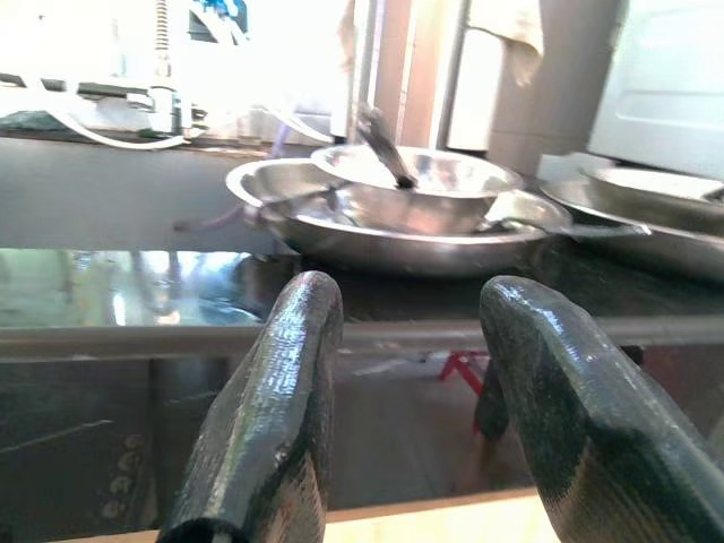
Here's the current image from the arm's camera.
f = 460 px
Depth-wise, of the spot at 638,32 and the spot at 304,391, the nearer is the spot at 304,391.
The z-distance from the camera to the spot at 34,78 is 53.7 cm.
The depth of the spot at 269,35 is 61.1 cm.
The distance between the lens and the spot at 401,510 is 24.2 cm.
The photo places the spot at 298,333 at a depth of 7.2 cm.
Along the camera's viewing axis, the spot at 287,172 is 31.8 cm out.
